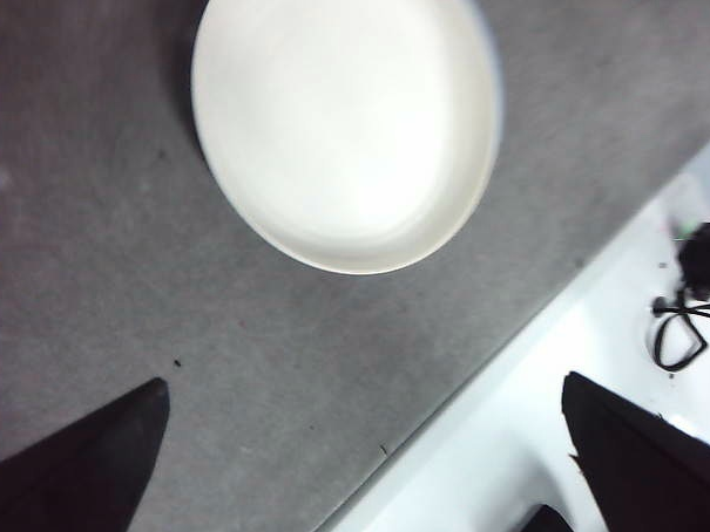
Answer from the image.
Prompt: Depth to the white plate at (349, 121), please. (in centimetres) No need to be exact. Spell it out.
Response: Thirty-five centimetres

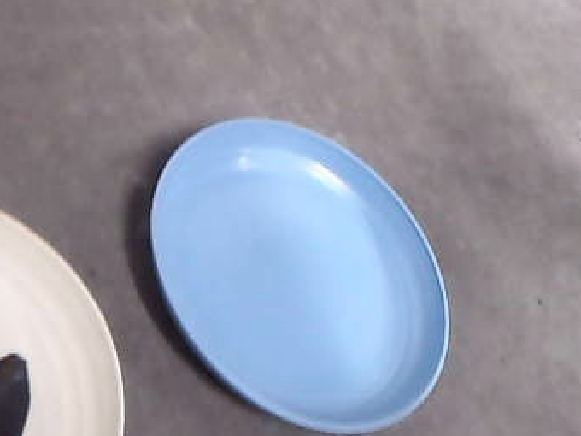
Prompt: Depth to the blue plate at (298, 271), please. (in centimetres) No need to be exact. Spell it out.
Response: Forty-six centimetres

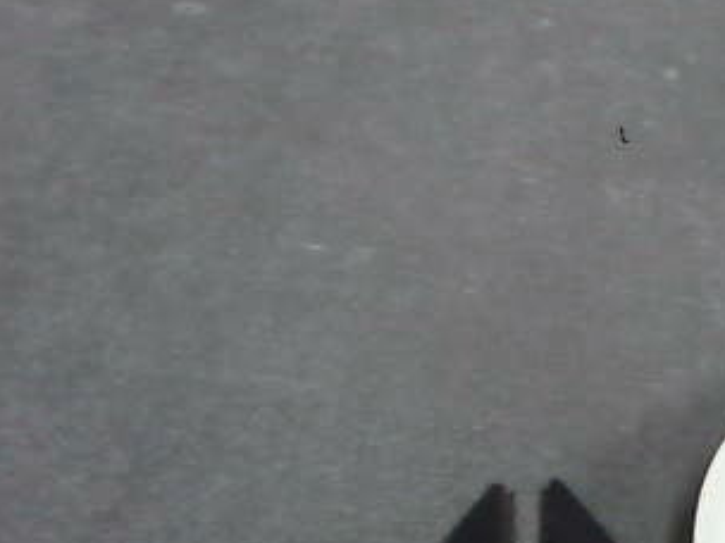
Prompt: Depth to the point at (120, 153), please. (in centimetres) No need to be exact. Spell it out.
Response: Forty-two centimetres

